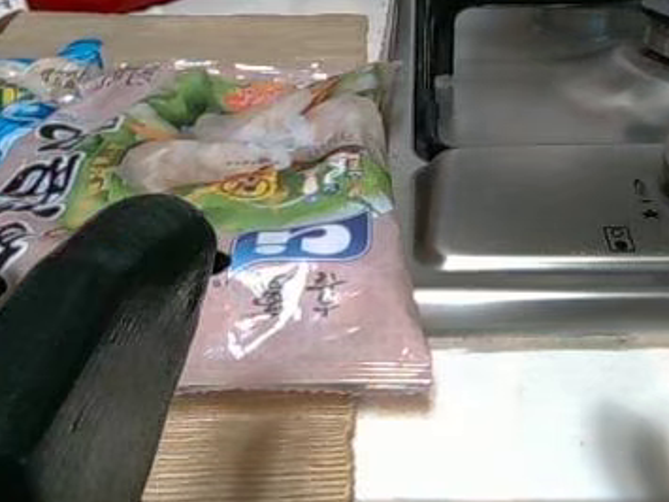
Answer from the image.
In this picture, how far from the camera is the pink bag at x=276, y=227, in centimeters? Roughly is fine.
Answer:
20cm
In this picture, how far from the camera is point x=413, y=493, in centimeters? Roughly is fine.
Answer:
16cm
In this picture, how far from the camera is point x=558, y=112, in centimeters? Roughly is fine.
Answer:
30cm
